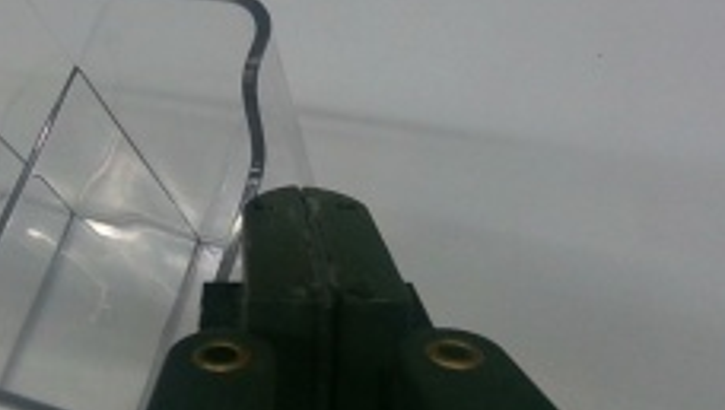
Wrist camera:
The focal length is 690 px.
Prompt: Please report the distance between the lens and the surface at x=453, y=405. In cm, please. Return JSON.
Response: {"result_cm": 6.8}

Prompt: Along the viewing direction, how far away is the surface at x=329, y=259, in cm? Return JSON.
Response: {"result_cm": 9.0}

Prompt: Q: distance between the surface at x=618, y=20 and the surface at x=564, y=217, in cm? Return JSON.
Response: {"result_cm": 6.6}

